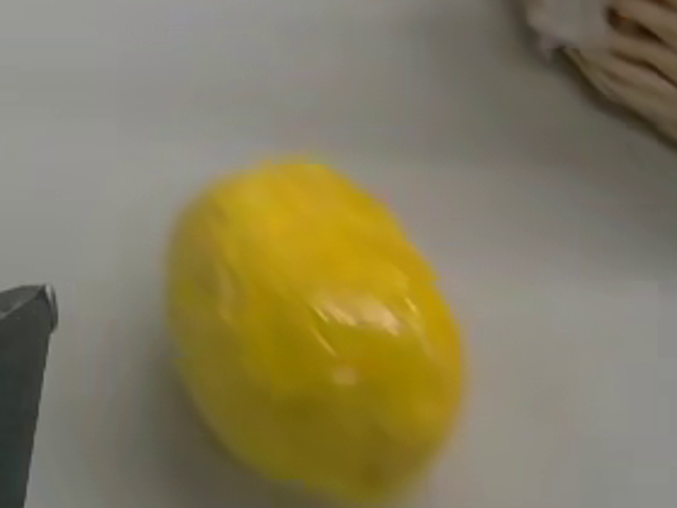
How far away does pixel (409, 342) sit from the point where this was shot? 16.1 centimeters
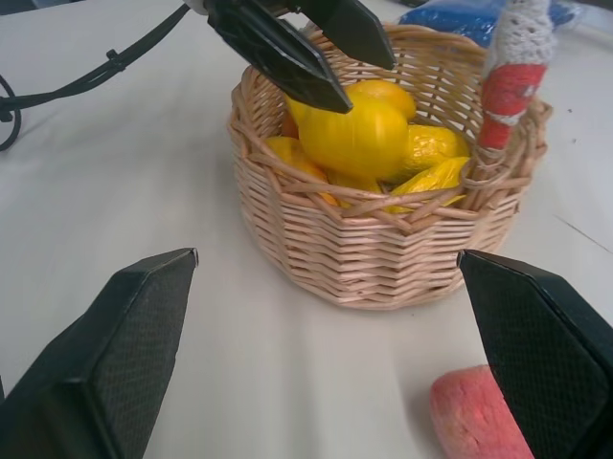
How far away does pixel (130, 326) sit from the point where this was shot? 6.4 centimeters
